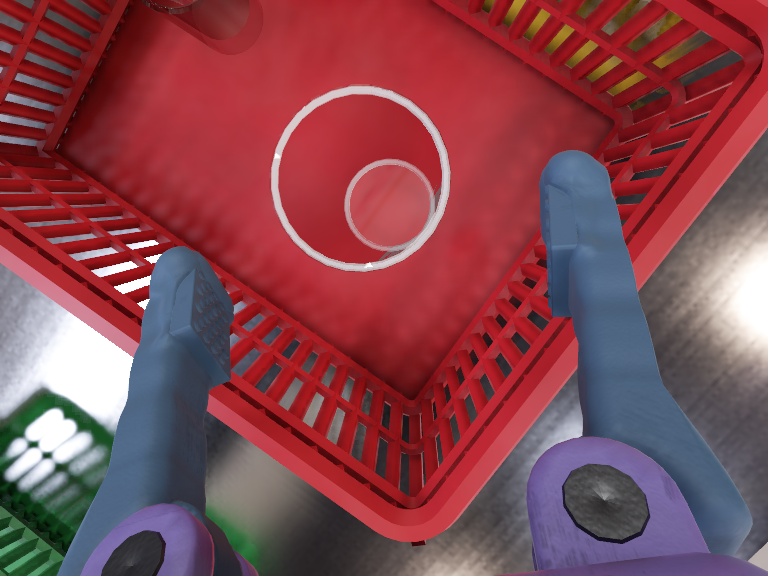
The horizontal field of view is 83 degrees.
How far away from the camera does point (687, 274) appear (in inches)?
9.55

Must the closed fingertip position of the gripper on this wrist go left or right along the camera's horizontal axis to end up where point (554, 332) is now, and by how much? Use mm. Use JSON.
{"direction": "right", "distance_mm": 73}

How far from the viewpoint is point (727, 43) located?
16.1cm

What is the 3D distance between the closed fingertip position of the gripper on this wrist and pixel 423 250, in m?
0.122

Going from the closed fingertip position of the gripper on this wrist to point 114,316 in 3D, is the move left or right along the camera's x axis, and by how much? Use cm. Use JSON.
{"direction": "left", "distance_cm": 11.5}

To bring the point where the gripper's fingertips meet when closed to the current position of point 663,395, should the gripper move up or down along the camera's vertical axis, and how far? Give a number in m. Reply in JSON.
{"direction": "down", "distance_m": 0.031}

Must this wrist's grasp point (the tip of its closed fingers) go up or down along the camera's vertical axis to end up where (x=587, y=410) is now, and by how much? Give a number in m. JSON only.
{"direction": "down", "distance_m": 0.034}

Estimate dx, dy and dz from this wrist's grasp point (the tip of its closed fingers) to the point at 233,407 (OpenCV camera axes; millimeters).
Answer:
(-61, 67, 51)

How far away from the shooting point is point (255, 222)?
26.4cm

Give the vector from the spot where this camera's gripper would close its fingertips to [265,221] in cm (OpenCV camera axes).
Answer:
(-6.8, -2.5, 12.8)

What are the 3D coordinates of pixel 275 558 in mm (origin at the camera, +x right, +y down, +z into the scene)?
(-73, 183, 292)

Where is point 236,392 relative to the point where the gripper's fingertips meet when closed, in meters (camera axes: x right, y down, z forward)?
(-0.062, 0.062, 0.058)

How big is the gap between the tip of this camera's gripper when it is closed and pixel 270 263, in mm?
146

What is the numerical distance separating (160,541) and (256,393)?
13.8 centimetres

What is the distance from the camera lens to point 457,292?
0.832 feet

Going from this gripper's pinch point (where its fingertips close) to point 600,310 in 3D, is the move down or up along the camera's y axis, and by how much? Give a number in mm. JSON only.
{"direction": "down", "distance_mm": 19}

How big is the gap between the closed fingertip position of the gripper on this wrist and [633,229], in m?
0.107

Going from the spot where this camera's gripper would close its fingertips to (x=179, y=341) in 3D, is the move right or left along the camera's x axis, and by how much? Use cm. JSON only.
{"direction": "left", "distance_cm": 4.6}

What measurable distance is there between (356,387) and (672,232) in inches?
6.69

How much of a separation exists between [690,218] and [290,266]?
200mm
